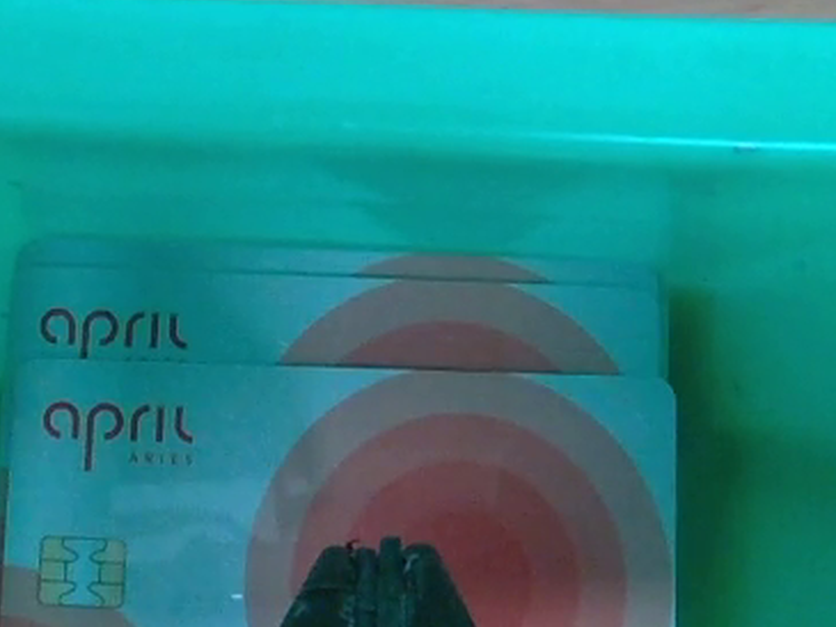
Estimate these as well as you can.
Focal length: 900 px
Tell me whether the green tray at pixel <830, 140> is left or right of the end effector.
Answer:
Right
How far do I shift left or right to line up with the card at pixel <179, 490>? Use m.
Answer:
0.025 m to the left
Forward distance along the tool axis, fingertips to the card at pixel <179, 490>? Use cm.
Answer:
1.9 cm
